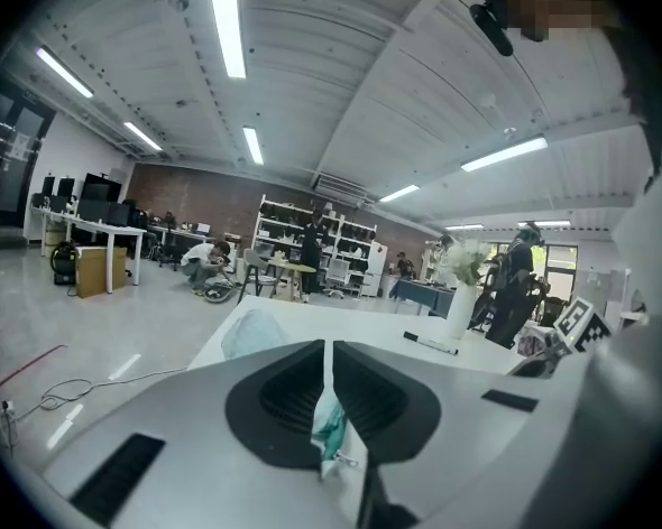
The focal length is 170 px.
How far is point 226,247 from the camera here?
2.179m

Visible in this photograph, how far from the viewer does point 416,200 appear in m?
4.070

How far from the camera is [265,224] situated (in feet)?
13.152

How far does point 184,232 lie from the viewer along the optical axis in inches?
132.97

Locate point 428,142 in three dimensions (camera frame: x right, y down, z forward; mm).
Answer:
(1478, -1843, 2029)

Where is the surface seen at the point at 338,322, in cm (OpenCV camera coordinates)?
(2.0, 16.2, 46.1)

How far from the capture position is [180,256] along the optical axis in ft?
10.268

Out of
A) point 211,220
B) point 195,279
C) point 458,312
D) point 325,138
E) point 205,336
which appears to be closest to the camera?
point 458,312

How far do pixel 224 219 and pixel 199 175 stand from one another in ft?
5.003

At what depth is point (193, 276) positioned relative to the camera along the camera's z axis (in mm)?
2117

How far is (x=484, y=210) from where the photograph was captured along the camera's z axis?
3.324 meters

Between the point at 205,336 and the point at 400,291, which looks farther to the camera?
the point at 400,291

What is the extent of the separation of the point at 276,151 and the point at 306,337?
398.6 cm

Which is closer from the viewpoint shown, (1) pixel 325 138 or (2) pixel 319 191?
(1) pixel 325 138

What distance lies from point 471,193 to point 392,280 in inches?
118.12

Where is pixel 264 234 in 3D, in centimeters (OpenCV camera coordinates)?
(-162.1, -72.1, 392.0)

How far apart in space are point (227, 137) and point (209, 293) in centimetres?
302.4

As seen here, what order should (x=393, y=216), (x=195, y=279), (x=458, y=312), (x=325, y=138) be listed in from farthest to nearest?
1. (x=393, y=216)
2. (x=325, y=138)
3. (x=195, y=279)
4. (x=458, y=312)

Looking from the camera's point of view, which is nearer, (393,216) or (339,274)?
(339,274)

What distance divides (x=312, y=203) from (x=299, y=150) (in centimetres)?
148.3

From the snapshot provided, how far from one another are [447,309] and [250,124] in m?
4.155

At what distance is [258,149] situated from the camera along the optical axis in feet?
8.308

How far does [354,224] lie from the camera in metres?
4.371
